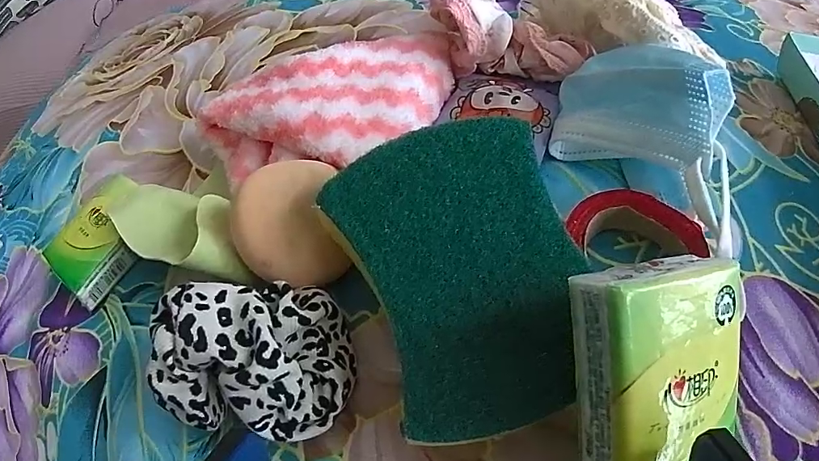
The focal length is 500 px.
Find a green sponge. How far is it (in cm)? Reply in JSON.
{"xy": [445, 217], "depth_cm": 14.7}
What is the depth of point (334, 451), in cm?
15.3
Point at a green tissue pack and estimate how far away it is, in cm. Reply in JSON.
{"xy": [656, 331], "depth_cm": 11.0}
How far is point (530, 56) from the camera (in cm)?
21.4
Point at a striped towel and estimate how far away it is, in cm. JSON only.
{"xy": [327, 104], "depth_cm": 18.7}
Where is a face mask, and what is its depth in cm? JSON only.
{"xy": [651, 107], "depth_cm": 17.1}
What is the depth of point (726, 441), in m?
0.10
